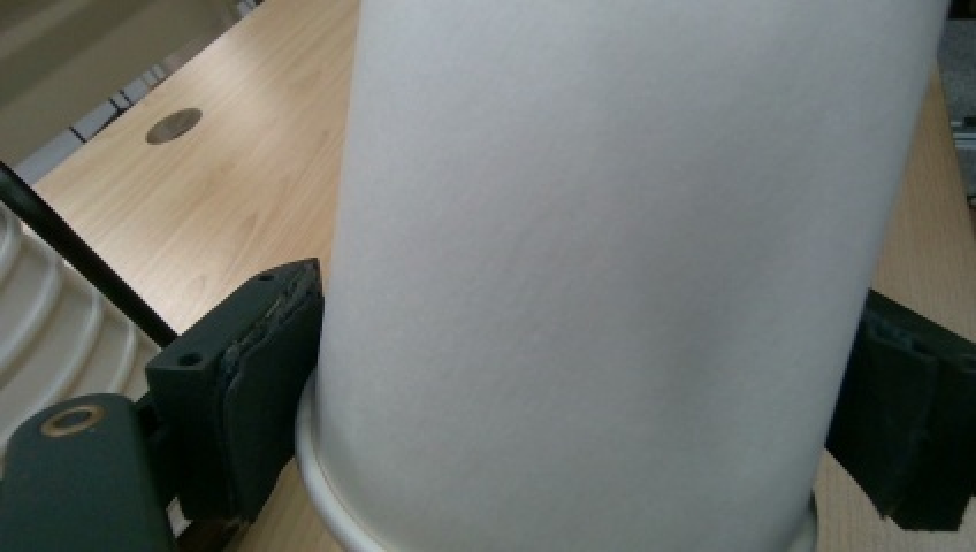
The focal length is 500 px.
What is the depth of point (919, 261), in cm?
19.7
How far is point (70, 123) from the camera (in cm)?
131.8
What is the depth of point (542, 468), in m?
0.058
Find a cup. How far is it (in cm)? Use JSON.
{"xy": [622, 265], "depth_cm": 5.2}
